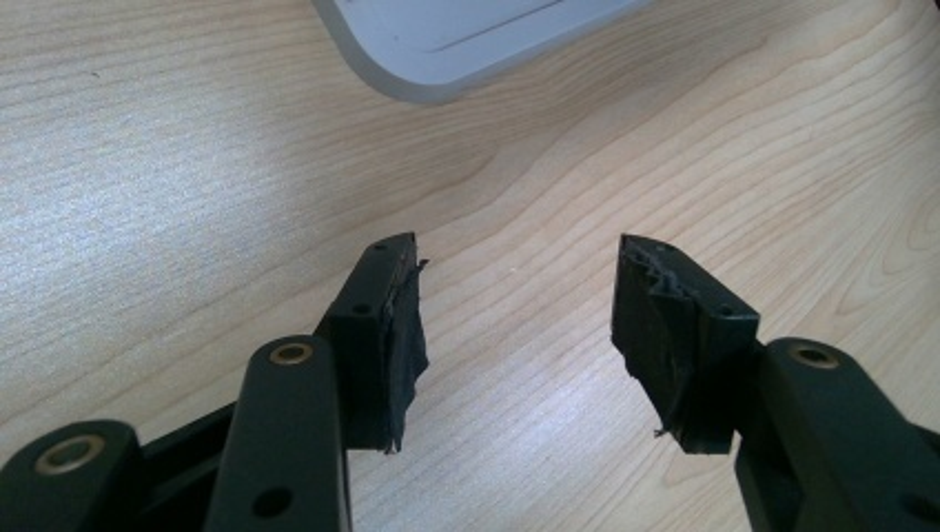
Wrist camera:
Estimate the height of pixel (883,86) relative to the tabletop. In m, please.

approx. 0.000 m

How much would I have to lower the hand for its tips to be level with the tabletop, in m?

approx. 0.034 m

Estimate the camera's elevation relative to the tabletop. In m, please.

approx. 0.131 m

